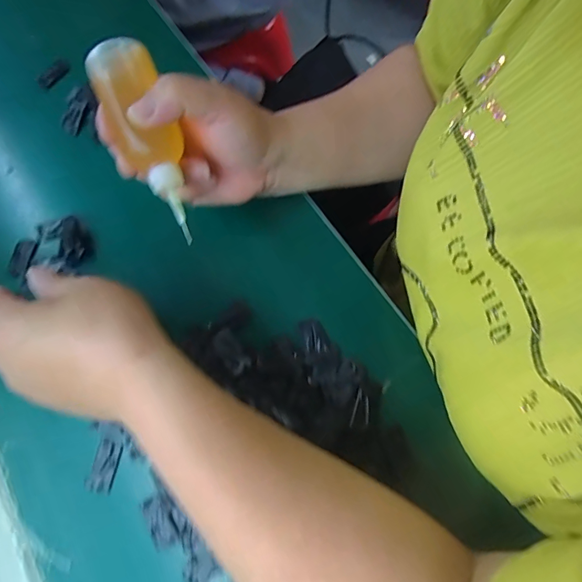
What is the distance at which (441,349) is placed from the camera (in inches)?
9.18

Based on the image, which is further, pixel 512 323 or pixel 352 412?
pixel 352 412

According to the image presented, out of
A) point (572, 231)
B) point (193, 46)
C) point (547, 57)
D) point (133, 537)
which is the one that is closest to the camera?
point (572, 231)

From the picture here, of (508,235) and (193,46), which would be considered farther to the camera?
(193,46)

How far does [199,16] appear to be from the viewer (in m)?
0.642

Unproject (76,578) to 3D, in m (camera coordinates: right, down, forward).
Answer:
(-0.136, 0.182, 0.267)

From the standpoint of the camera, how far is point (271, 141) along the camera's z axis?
289 mm

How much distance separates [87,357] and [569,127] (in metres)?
0.251

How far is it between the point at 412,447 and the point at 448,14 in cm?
28.9

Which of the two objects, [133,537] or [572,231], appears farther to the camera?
[133,537]

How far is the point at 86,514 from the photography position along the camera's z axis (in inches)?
11.04

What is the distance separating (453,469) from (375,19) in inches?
49.26

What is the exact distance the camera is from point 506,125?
0.207 meters

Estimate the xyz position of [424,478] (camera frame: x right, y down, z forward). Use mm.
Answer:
(87, 123, 276)

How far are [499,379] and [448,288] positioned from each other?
5.6cm

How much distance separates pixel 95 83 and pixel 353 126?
7.08 inches

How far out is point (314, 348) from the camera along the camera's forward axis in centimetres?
30.5

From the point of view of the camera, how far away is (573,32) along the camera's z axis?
0.181 metres

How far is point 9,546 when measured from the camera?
0.274 m

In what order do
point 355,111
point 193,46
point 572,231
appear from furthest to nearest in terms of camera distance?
1. point 193,46
2. point 355,111
3. point 572,231

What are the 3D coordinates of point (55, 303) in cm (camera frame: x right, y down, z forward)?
(-13.2, 0.7, 23.5)

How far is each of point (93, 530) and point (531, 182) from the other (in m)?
0.330

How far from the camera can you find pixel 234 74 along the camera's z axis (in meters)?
0.808
